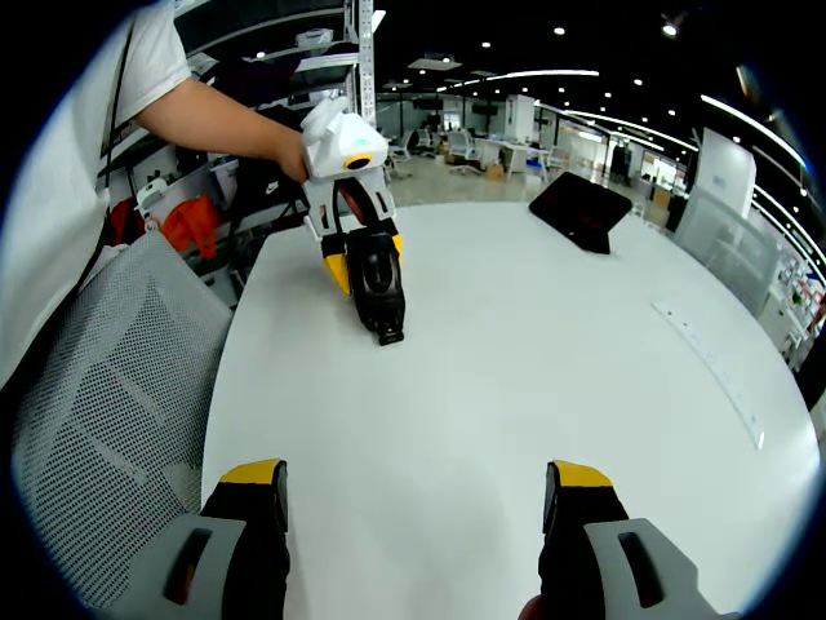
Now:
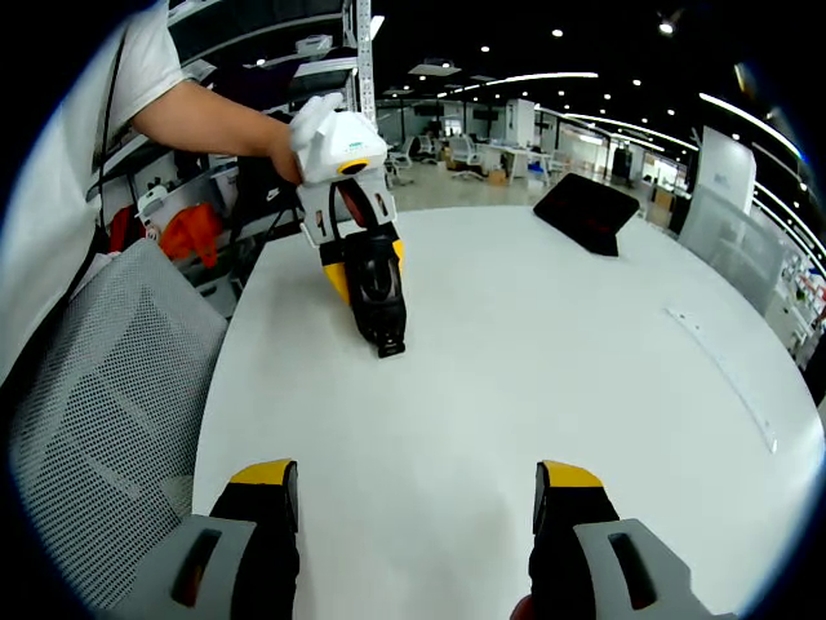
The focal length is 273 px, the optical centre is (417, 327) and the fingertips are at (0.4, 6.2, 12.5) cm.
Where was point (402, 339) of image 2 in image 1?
[402, 328]
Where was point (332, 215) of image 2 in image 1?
[335, 209]
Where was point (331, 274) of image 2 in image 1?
[332, 265]
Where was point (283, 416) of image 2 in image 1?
[287, 402]
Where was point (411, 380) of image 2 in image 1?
[409, 371]
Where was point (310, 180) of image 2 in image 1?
[317, 174]
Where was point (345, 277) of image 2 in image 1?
[346, 267]
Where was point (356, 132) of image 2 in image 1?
[361, 130]
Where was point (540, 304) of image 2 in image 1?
[533, 298]
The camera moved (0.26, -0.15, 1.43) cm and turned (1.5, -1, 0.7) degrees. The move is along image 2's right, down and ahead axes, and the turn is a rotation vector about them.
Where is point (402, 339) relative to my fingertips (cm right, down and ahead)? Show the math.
Match in image 1: (402, 328)
Lens distortion: small
Corrected for the turn = (402, 328) rotated by (-1.5, 1, -0.7) degrees = (407, 335)
Shift in x = 407 - 402 = 5 px, too small to triangulate
Estimated depth ≈ 24.0 cm
Right of the camera = (x - centre x) · depth / focal length = (402 - 417) · 24.0 / 273 = -1.3 cm
Down from the camera = (y - centre y) · depth / focal length = (339 - 327) · 24.0 / 273 = 1.1 cm
From the fingertips = (right, down, depth) - fingertips = (-1.3, 1.1, 24.0) - (0.4, 6.2, 12.5) = (-1.7, -5.1, 11.5) cm
Would the fingertips close on that exact spot? no
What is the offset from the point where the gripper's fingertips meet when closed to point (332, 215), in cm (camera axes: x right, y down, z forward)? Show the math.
Match in image 1: (335, 209)
Lens distortion: small
Corrected for the turn = (335, 209) rotated by (-1.5, 1, -0.7) degrees = (340, 219)
Shift in x = 340 - 332 = 8 px, too small to triangulate
Estimated depth ≈ 24.5 cm
Right of the camera ≈ -8.4 cm
Down from the camera ≈ -11.1 cm
From the fingertips = (right, down, depth) - fingertips = (-8.4, -11.1, 24.5) - (0.4, 6.2, 12.5) = (-8.8, -17.3, 12.0) cm
Would the fingertips close on that exact spot? no
